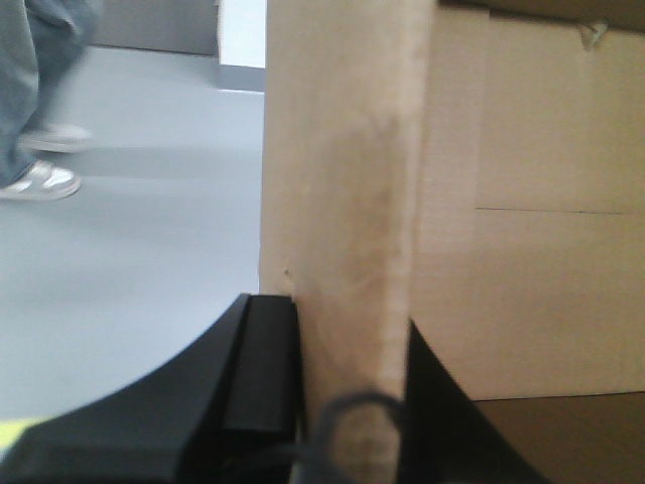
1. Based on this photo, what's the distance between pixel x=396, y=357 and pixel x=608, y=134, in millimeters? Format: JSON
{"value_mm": 359}
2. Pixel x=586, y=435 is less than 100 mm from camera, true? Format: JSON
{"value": false}
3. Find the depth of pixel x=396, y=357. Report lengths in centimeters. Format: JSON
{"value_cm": 7.4}
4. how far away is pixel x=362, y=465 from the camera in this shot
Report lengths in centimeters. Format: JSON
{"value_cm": 7.4}
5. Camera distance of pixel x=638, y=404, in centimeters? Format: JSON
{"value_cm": 35.5}
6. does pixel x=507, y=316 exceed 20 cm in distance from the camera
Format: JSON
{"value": true}
